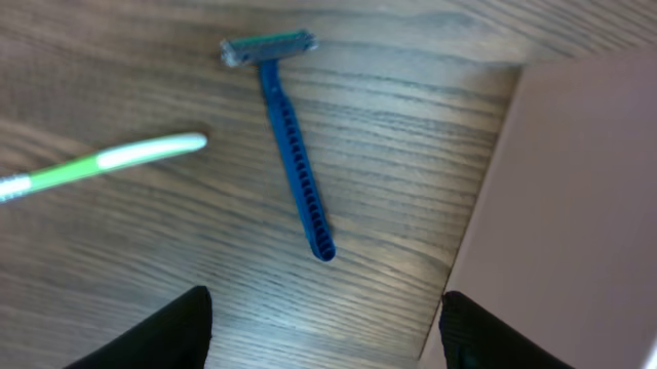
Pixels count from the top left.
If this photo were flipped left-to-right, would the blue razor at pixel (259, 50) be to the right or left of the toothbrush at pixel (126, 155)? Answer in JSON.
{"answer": "left"}

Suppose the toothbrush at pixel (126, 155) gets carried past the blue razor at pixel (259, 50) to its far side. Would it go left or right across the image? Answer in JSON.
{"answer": "right"}

